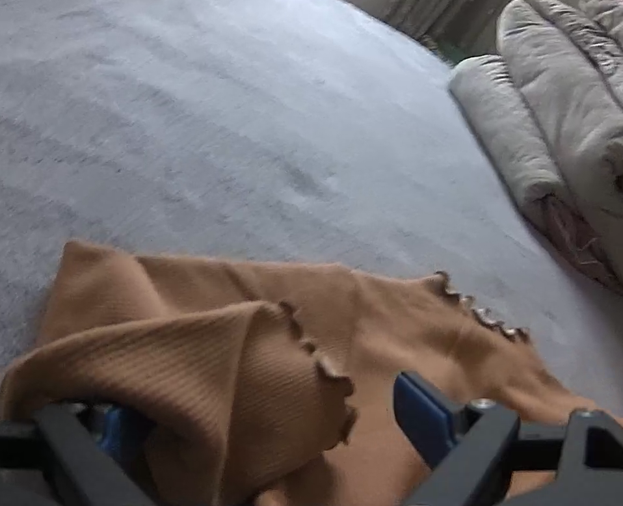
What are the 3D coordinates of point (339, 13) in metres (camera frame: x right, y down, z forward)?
(0.076, -0.598, 1.114)

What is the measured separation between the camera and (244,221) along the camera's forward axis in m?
0.329

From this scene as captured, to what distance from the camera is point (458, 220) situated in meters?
0.545

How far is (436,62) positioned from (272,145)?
1106 mm

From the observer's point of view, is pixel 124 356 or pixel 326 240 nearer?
pixel 124 356

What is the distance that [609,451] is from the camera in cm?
8.1

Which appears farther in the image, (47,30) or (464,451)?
(47,30)

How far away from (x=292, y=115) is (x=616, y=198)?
52.2 centimetres

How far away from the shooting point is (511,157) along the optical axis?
765 millimetres

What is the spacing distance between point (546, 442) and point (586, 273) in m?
0.754

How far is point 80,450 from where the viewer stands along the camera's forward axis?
0.247 ft

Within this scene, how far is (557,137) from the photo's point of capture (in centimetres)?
70.9

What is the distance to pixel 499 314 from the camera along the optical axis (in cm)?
44.2

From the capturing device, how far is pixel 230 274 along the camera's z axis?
253 mm

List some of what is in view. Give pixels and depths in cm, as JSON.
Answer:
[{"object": "grey bed cover", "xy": [86, 98], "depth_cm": 32.5}]

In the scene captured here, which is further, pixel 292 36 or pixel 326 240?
pixel 292 36

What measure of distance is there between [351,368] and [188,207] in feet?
0.474

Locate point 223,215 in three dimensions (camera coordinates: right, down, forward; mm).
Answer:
(-59, -25, 321)
